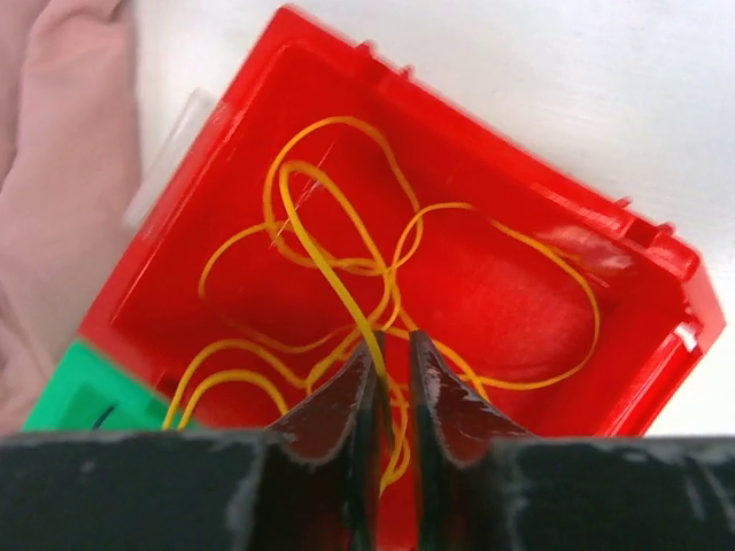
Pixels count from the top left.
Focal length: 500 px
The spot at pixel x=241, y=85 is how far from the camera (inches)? Approx. 5.9 inches
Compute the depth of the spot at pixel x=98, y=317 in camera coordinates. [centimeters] Approx. 15.7 centimeters
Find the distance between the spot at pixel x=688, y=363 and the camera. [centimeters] Approx. 16.2 centimeters
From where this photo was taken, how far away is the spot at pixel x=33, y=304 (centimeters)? Approx. 21.5 centimeters
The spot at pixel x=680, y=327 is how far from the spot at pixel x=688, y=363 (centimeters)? Approx. 1.6 centimeters
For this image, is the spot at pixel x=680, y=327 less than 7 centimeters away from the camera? No
